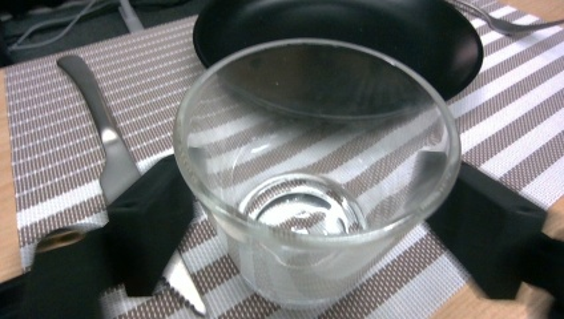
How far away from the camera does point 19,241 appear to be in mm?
143

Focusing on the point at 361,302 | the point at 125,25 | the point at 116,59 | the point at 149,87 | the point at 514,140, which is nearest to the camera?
the point at 361,302

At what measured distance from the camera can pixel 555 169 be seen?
17.0 cm

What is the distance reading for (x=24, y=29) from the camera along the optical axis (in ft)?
4.124

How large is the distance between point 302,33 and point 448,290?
21.2 cm

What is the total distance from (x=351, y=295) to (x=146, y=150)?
5.54 inches

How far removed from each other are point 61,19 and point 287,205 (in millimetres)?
1659

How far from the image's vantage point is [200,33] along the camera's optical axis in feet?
0.706

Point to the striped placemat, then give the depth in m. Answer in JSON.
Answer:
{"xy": [506, 125], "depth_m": 0.192}

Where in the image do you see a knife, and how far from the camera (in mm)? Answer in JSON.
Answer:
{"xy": [109, 140], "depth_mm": 173}

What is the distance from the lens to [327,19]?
260mm

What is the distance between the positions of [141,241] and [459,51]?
0.240m

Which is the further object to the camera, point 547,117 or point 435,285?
point 547,117

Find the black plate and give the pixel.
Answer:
(346,36)

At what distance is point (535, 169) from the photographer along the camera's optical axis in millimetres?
170

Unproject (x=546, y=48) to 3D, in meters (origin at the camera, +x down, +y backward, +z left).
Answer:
(-0.096, -0.247, -0.227)

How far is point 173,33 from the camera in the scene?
25.7 centimetres

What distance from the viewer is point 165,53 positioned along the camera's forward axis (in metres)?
0.239

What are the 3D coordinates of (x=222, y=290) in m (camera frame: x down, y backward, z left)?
(0.059, -0.129, 0.027)
